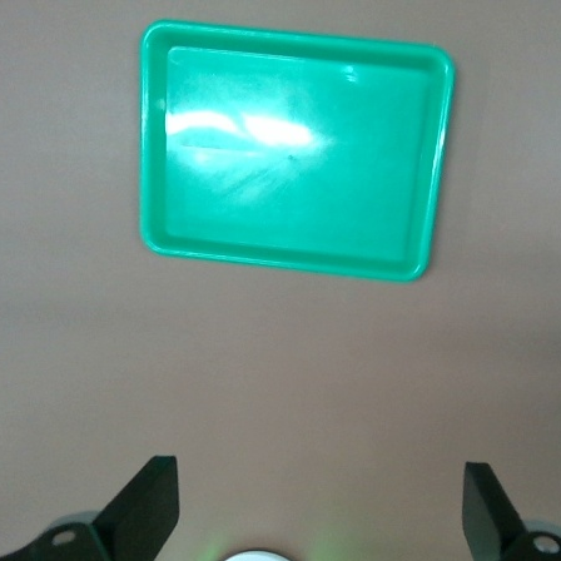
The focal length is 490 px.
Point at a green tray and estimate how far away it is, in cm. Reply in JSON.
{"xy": [298, 150], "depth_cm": 55.7}
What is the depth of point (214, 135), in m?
0.557
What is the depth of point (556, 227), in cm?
56.5
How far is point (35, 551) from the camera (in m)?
0.100
